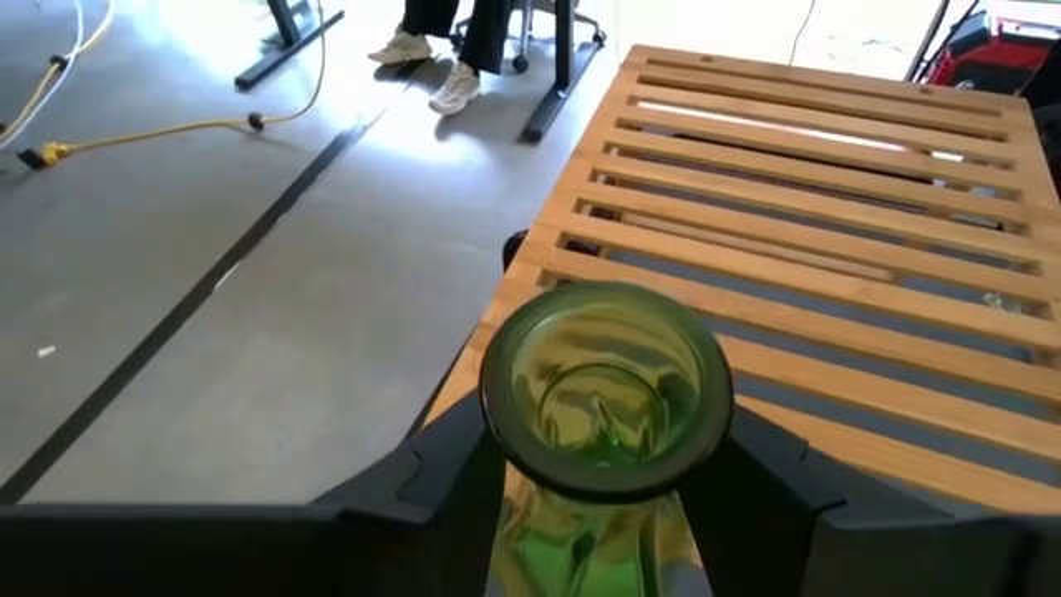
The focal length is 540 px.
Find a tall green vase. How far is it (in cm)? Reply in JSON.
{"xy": [605, 388], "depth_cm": 9.5}
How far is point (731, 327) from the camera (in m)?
0.242
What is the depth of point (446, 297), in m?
1.566
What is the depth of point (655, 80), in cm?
36.5
